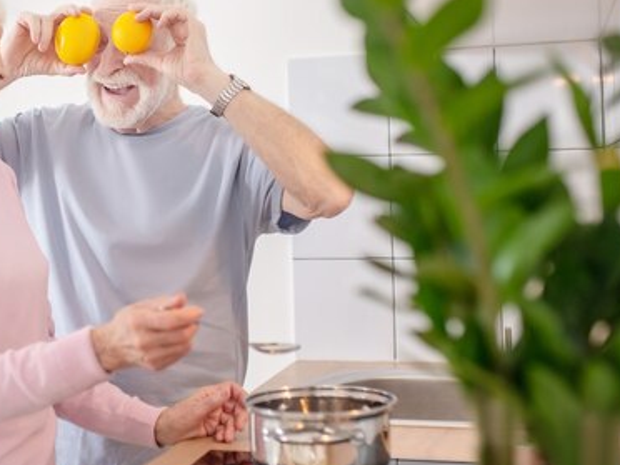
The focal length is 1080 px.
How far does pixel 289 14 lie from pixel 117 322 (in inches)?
68.5

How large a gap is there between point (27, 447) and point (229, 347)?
1.87 feet

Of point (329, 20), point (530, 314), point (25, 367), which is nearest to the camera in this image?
point (530, 314)

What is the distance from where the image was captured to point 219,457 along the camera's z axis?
138cm

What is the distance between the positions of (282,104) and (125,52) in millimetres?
1022

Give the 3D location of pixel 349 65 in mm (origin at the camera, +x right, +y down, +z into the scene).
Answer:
(98, -419, 2724)

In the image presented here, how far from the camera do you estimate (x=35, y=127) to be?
6.45 feet

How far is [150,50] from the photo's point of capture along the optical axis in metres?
1.83

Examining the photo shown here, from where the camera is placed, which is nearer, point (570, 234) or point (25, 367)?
point (570, 234)

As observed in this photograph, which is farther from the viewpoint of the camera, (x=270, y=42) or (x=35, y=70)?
(x=270, y=42)

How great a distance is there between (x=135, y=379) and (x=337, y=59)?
1.22 metres

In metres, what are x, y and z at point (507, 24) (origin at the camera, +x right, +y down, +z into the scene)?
(0.47, -0.50, 2.62)

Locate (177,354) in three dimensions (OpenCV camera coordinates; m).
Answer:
(-0.15, 0.14, 1.21)

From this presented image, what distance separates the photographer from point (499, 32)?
2627 millimetres

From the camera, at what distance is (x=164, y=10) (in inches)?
68.6

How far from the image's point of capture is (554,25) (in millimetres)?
2605

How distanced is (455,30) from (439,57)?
61 mm

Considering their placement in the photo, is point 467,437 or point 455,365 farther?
point 467,437

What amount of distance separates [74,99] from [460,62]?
1054 millimetres

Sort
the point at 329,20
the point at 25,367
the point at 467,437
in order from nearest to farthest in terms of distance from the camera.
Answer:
the point at 25,367
the point at 467,437
the point at 329,20

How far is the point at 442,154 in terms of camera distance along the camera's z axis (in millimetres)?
504

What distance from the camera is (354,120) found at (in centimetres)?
272

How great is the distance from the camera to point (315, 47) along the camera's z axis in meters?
2.76
